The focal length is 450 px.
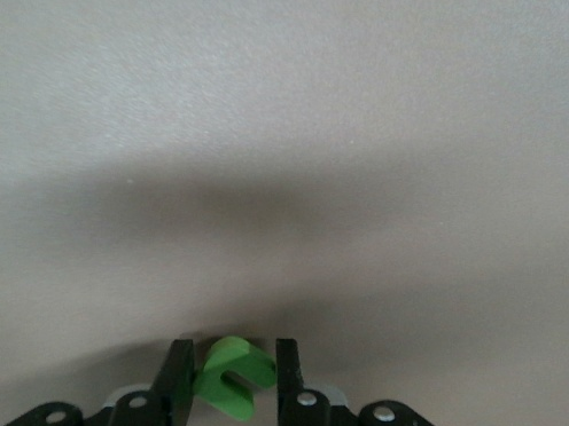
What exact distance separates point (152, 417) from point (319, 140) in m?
0.100

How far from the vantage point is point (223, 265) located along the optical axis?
157mm

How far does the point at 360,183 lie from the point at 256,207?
0.038 meters

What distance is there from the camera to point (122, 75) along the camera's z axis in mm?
142

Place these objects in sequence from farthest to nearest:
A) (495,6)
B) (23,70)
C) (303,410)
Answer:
1. (495,6)
2. (23,70)
3. (303,410)

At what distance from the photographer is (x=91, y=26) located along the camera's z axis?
0.453 ft

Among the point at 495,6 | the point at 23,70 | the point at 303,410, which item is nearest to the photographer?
the point at 303,410

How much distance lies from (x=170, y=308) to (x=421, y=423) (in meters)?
0.088

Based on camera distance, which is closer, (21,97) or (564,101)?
(21,97)

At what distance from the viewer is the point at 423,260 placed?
0.168 metres

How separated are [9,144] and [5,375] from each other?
0.262ft

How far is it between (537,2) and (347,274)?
0.119 meters

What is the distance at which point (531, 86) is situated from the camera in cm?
16.5

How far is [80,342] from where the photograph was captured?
15.3 centimetres

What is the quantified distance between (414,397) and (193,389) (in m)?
0.086

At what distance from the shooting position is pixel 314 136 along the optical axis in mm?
155

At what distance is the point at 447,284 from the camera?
0.563ft

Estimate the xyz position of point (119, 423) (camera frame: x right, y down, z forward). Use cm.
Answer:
(-4.0, 5.1, 10.6)

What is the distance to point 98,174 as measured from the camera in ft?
0.477

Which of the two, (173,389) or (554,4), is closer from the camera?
(173,389)

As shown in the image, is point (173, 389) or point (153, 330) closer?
point (173, 389)

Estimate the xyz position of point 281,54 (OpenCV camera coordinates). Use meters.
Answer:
(-0.001, -0.054, 0.149)

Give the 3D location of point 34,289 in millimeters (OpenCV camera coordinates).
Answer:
(-85, 26, 148)
